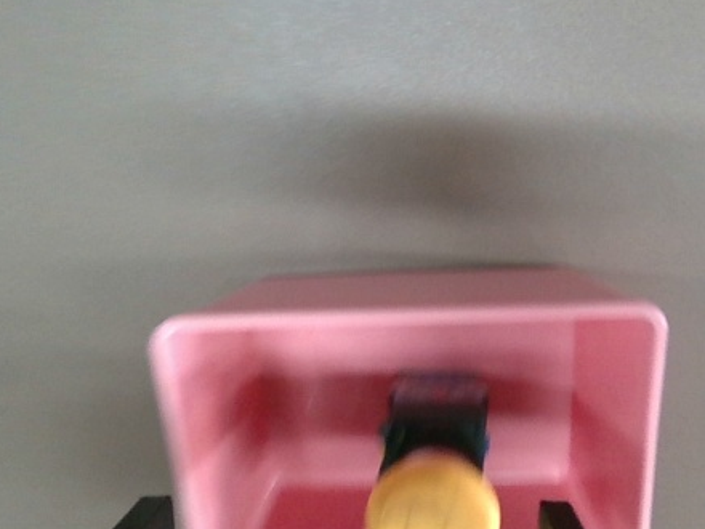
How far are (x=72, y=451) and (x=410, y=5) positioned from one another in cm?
23.1

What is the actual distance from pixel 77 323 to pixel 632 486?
0.22 metres

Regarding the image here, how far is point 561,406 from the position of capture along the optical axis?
0.25 meters

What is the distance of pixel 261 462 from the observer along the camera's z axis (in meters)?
0.26

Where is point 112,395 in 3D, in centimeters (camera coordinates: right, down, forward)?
(-10.1, 5.5, 26.8)

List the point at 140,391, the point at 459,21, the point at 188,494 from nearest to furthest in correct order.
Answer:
the point at 188,494 → the point at 459,21 → the point at 140,391

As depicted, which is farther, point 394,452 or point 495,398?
point 495,398

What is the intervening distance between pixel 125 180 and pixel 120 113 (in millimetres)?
25

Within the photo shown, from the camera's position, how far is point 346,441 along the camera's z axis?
261 millimetres

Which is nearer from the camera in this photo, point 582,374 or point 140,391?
point 582,374

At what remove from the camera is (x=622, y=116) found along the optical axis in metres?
0.22

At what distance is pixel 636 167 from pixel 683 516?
0.16 metres

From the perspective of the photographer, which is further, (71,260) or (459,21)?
(71,260)

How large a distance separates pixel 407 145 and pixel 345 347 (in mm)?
83

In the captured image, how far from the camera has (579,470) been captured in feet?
0.80

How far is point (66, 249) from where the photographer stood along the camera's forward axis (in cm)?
25.4

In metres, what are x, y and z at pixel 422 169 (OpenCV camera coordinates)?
(0.026, -0.035, 0.232)

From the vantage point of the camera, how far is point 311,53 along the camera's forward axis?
0.23 metres

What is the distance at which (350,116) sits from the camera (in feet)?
0.76

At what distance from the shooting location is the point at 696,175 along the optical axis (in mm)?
221

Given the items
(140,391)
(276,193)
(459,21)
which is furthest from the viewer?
(140,391)

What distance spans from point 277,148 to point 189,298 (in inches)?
2.78

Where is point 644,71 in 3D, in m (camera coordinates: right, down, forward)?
(0.104, -0.069, 0.215)
